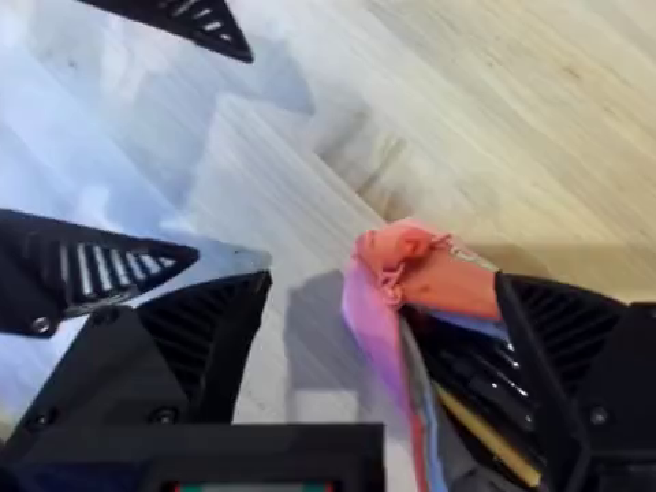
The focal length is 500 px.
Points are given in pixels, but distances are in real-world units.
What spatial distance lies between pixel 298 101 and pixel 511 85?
138mm

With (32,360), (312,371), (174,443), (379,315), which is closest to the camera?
(174,443)

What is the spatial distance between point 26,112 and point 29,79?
24 millimetres

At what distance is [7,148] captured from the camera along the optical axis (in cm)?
37.8

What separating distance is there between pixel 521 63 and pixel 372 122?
0.100 meters

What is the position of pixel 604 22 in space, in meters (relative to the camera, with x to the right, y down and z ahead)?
(0.171, -0.139, 0.292)

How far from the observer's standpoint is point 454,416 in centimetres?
27.2

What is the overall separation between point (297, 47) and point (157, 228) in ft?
0.504

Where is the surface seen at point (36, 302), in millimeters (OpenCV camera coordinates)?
(-109, 21, 201)

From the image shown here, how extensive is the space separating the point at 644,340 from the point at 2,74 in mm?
434

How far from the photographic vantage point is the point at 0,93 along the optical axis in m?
0.382

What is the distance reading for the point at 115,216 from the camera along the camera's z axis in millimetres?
357

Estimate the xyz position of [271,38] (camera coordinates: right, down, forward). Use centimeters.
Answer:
(-3.8, -14.0, 34.0)

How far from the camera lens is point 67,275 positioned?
213 millimetres

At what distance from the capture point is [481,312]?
210 mm

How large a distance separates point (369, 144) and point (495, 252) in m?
0.105

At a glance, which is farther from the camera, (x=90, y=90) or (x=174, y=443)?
(x=90, y=90)

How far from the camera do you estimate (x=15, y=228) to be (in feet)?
0.672

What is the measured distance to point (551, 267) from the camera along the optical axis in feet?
0.956

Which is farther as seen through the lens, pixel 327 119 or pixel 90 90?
pixel 90 90

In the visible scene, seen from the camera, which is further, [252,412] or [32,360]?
[32,360]

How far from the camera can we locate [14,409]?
1.198 ft

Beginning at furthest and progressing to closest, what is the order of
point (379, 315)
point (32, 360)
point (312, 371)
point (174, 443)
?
point (32, 360), point (312, 371), point (379, 315), point (174, 443)
